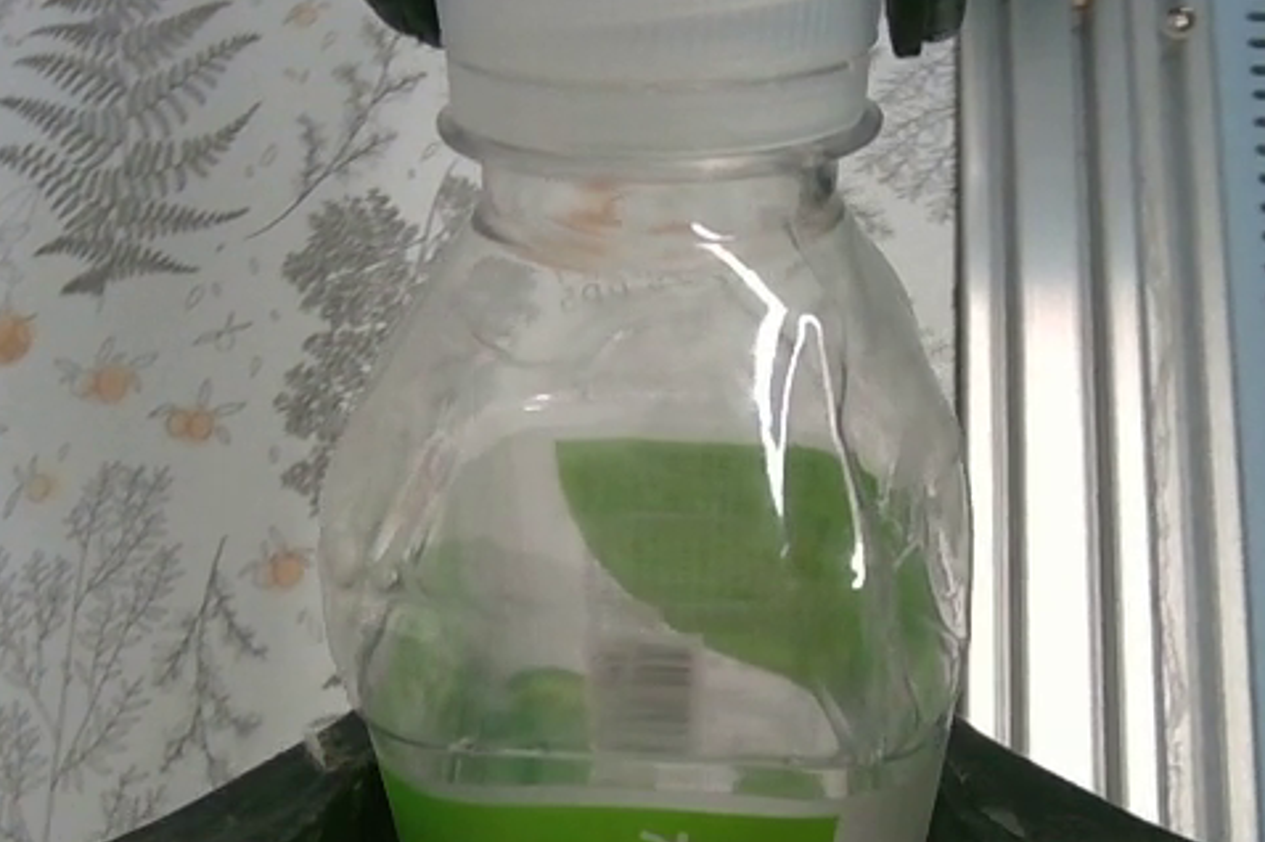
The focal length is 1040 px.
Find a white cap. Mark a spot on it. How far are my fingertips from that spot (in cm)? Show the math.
Where the fingertips would meet: at (662, 670), depth ≈ 14.9 cm
White cap: at (607, 27), depth ≈ 6.7 cm
Ahead = object depth - fingertip depth = 6.7 - 14.9 = -8.2 cm
Right of the fingertips ≈ -0.4 cm
Down from the fingertips ≈ -5.2 cm
Straight-line distance = √(ahead² + right² + down²) = √((-8.2)² + (-0.4)² + (-5.2)²) = 9.7 cm
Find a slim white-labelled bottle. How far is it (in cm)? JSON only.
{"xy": [649, 517], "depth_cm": 7.7}
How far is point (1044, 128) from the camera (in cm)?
36.6
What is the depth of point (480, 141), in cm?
7.5
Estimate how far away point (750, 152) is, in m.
0.071
